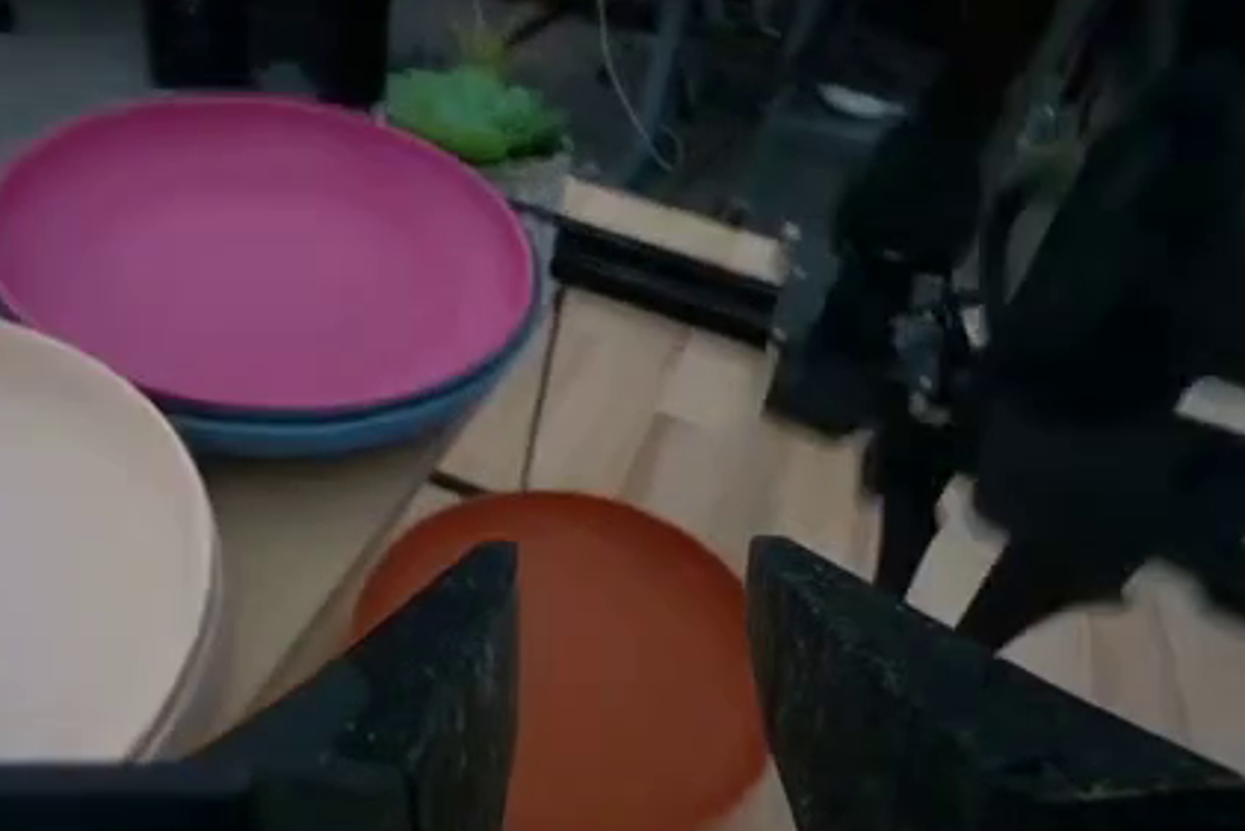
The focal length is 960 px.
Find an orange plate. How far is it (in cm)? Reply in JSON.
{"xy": [643, 723], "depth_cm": 43.4}
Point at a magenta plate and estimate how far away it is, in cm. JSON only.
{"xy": [252, 246], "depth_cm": 37.3}
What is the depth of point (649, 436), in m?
0.629
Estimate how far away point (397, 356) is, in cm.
33.4
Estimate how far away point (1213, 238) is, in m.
0.247
